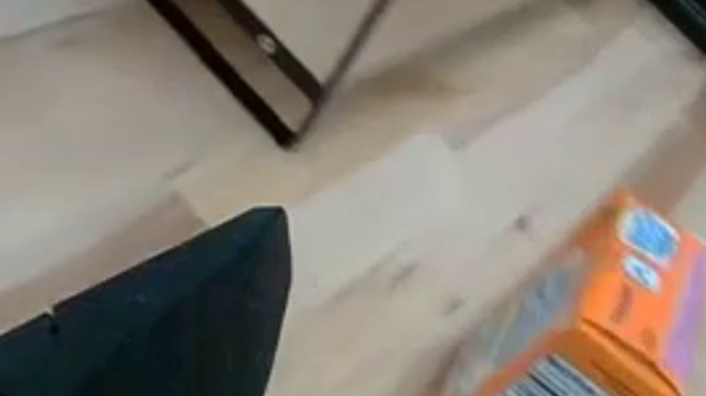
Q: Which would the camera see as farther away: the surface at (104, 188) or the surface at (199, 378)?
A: the surface at (104, 188)
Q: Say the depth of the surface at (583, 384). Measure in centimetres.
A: roughly 27.4 cm
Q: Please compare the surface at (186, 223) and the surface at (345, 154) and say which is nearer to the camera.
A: the surface at (186, 223)
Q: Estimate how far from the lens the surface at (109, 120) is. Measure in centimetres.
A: roughly 38.2 cm
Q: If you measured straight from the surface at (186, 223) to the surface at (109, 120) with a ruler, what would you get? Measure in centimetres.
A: roughly 5.7 cm
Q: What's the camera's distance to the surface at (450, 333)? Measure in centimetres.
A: roughly 39.8 cm
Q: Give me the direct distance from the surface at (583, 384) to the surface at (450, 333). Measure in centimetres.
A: roughly 12.8 cm
